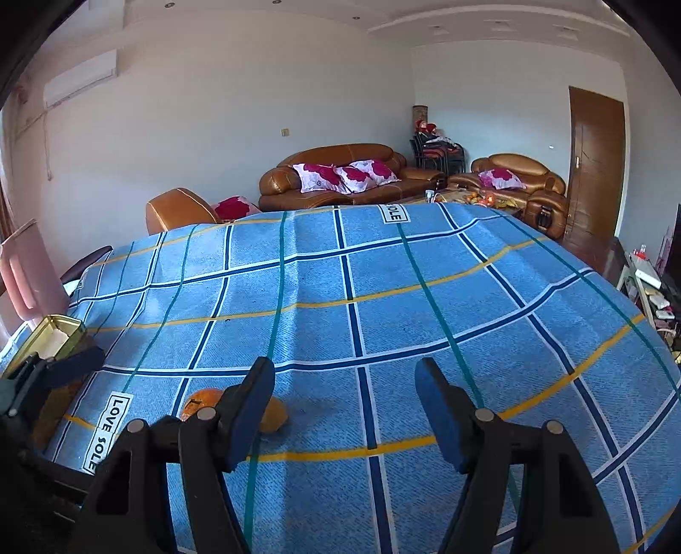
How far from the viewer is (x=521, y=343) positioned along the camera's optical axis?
17.4 centimetres

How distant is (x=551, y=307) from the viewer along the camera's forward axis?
17.4 cm

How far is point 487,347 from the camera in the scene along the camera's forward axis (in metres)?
0.187

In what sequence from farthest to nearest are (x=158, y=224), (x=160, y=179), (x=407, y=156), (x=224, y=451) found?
(x=407, y=156), (x=160, y=179), (x=158, y=224), (x=224, y=451)

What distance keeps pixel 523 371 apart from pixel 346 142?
11.340ft

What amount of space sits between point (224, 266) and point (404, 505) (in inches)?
12.90

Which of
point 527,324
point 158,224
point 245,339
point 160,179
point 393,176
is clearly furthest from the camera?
point 393,176

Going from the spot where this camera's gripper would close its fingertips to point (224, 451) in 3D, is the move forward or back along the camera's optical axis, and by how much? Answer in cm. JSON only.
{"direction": "back", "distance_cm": 6.7}

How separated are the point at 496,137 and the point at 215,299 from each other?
13.574 feet

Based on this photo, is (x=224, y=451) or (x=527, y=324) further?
(x=527, y=324)

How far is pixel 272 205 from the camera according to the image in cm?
225.3

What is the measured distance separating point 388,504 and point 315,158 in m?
2.917

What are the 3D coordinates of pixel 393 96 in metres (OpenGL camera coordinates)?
(0.760, 3.006, -3.104)

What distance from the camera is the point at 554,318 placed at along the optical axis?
0.167 meters

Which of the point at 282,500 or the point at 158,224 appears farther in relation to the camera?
the point at 158,224

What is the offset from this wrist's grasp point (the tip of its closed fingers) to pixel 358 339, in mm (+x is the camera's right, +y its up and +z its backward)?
(11, -3, -95)

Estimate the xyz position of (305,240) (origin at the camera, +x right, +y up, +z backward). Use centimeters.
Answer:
(-4.9, 6.8, -32.9)

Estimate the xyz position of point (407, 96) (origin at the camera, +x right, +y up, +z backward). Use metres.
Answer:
(1.045, 3.187, -3.273)

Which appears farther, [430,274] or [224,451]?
[430,274]

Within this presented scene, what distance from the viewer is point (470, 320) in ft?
0.698

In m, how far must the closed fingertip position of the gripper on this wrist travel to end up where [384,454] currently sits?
0.066

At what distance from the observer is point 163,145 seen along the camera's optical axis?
167.6 centimetres

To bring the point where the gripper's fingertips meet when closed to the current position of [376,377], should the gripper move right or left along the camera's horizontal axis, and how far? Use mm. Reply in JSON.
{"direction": "right", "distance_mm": 24}

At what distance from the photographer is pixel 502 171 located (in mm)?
2522

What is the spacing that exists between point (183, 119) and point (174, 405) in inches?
104.44

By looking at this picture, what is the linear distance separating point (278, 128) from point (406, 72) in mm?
2593

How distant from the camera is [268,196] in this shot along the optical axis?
2.385 meters
